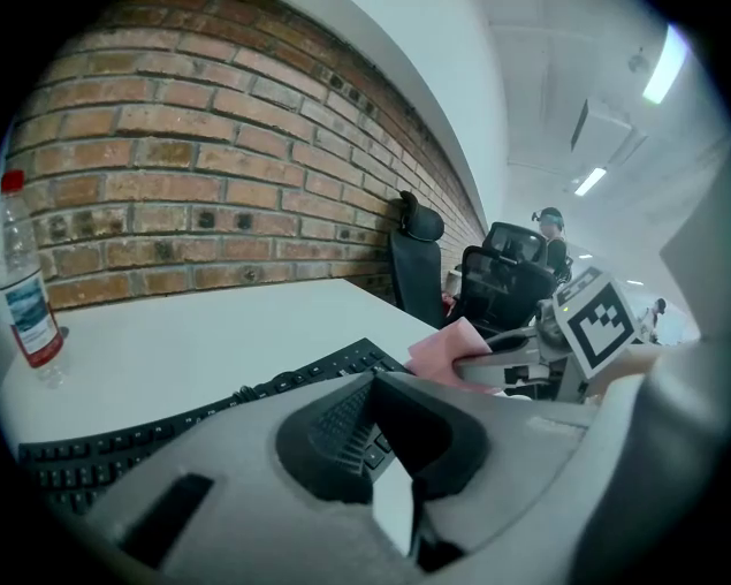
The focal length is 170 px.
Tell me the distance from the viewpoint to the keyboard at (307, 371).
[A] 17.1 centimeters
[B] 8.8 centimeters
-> [A] 17.1 centimeters
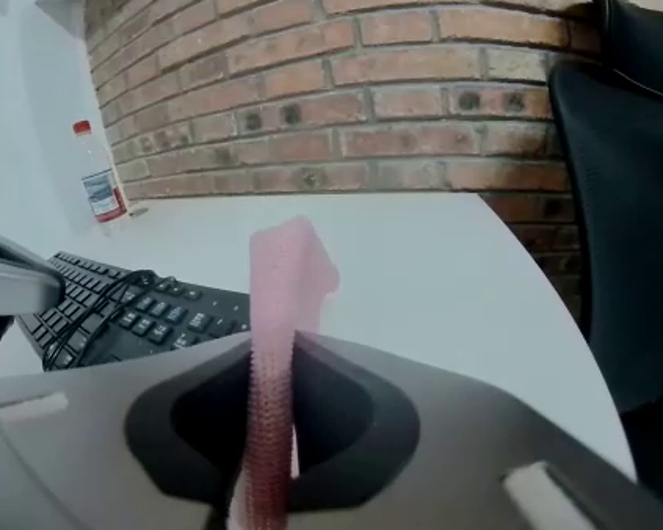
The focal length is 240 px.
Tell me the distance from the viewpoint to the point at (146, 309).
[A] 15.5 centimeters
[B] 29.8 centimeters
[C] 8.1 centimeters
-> [A] 15.5 centimeters
